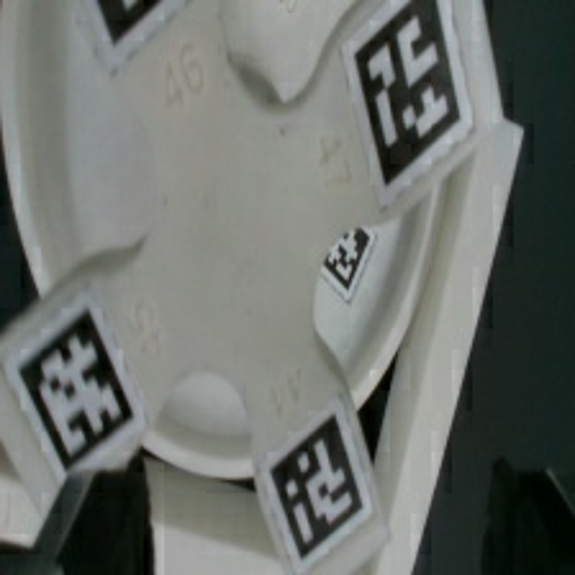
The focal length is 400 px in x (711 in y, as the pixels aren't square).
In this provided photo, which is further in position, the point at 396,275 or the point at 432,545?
the point at 432,545

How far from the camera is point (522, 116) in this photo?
0.214 meters

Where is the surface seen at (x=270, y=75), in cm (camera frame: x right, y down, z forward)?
(-1.0, -5.6, 19.5)

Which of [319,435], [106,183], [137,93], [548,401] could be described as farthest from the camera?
[548,401]

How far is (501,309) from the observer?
0.232m

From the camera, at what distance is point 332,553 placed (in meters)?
0.114

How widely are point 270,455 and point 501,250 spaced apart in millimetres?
175

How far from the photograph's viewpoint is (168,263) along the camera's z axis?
0.302 ft

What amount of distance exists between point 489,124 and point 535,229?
158 millimetres

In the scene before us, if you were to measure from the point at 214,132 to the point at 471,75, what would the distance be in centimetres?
5.9

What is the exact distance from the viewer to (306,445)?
0.107 m

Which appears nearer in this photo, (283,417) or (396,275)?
(283,417)

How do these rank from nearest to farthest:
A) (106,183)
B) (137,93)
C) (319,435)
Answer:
(137,93)
(319,435)
(106,183)

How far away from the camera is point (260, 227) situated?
9.4cm

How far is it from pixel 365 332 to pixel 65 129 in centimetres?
15.6

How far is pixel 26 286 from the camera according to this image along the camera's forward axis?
0.659ft

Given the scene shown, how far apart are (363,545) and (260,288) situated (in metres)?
0.053

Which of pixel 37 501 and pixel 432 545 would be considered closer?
pixel 37 501

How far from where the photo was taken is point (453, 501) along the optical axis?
254 mm

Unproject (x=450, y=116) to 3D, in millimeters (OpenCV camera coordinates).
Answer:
(37, -22, 94)

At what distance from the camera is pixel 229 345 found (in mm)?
98

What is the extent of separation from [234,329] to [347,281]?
4.79 inches

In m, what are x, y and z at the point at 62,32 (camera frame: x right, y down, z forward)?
(-0.103, -0.064, 0.184)
